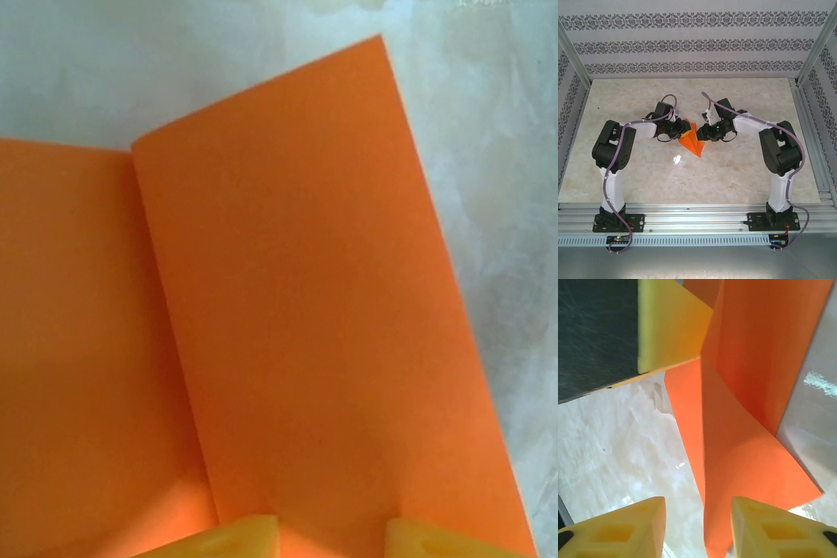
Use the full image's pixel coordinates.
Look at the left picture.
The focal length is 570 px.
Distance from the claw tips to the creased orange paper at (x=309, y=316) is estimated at 4 cm.
